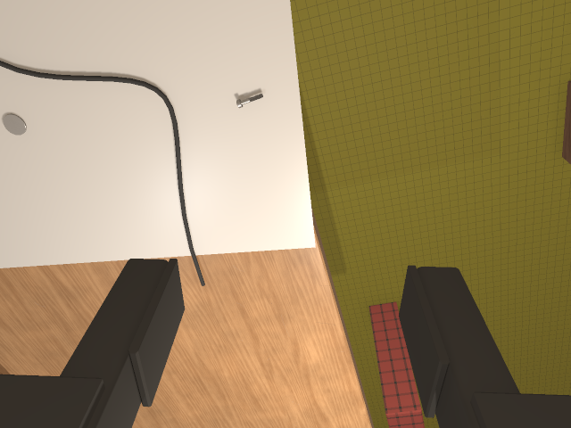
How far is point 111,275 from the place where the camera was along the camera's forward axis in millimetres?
537

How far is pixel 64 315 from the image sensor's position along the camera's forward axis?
58.1 centimetres

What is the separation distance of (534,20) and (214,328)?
1185 millimetres

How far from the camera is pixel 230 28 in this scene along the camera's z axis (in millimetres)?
371

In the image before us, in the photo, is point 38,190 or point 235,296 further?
point 235,296

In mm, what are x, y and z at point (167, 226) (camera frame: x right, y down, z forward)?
(-134, 15, 491)

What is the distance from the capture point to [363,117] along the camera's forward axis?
134.2cm

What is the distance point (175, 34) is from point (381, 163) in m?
1.128

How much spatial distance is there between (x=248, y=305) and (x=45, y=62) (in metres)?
0.348

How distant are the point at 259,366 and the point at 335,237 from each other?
39.84 inches

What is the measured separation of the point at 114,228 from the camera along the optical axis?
496mm

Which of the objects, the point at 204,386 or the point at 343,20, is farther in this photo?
the point at 343,20

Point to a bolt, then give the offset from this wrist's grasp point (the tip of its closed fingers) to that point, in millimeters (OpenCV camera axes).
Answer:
[248, 100], offset (-36, -126, 278)

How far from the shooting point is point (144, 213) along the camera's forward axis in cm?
48.2

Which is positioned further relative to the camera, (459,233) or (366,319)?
(366,319)

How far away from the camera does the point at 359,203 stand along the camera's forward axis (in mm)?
1515

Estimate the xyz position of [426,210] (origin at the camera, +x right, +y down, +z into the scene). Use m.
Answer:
(0.497, -0.011, 1.518)

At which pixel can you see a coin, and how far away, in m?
[14, 124], 0.428 m

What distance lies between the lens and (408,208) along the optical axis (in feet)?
4.972
